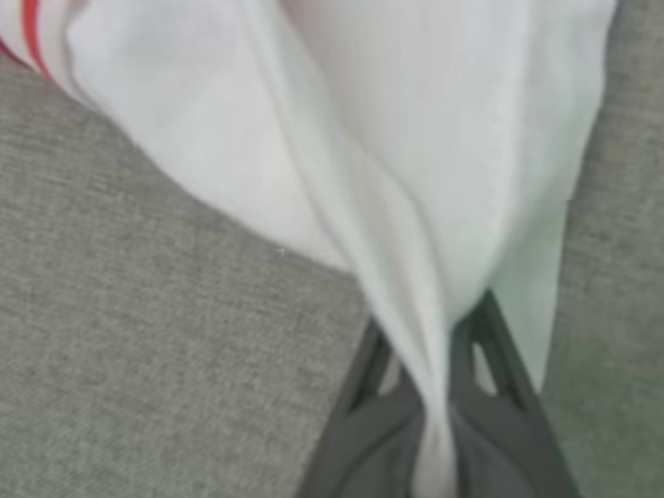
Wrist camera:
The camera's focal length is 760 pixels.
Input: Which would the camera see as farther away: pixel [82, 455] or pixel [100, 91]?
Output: Pixel [82, 455].
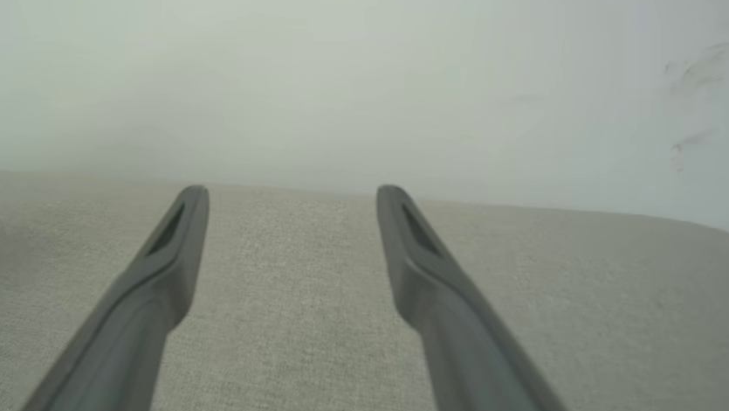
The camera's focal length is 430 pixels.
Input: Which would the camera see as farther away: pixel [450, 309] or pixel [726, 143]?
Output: Pixel [726, 143].
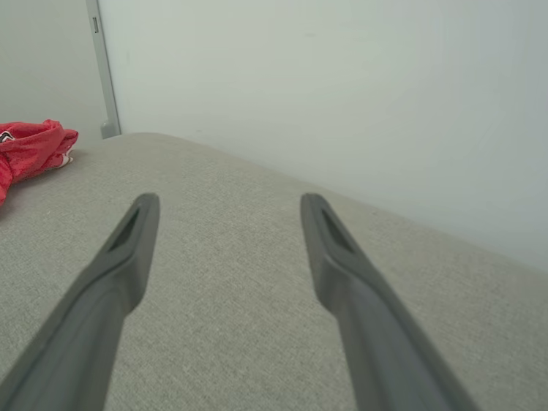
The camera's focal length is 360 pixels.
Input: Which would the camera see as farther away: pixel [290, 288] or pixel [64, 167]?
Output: Pixel [64, 167].
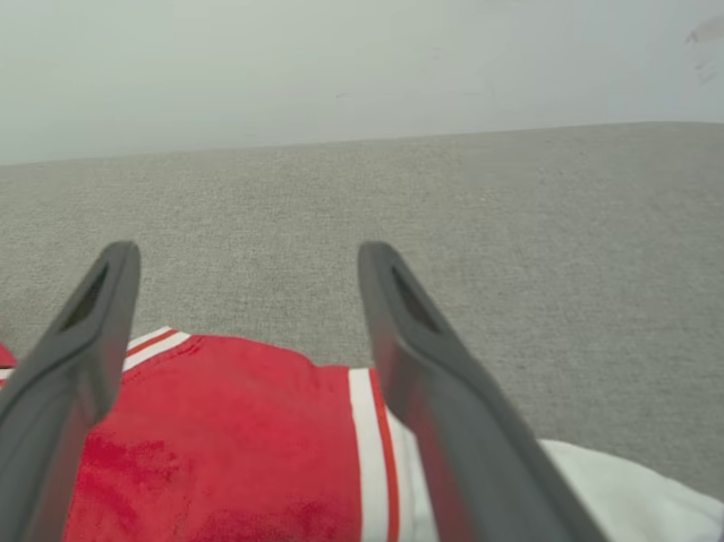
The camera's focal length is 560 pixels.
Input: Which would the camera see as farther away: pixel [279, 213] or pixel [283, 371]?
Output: Pixel [279, 213].
